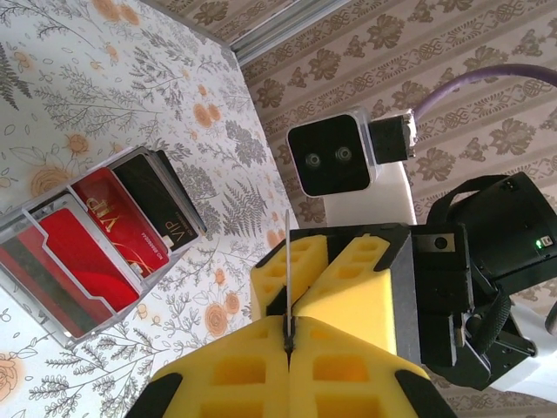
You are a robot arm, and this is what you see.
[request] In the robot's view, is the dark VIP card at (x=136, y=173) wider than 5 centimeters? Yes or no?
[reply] No
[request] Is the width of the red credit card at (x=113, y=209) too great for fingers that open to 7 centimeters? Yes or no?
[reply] No
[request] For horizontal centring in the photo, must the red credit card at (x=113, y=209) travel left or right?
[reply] Right
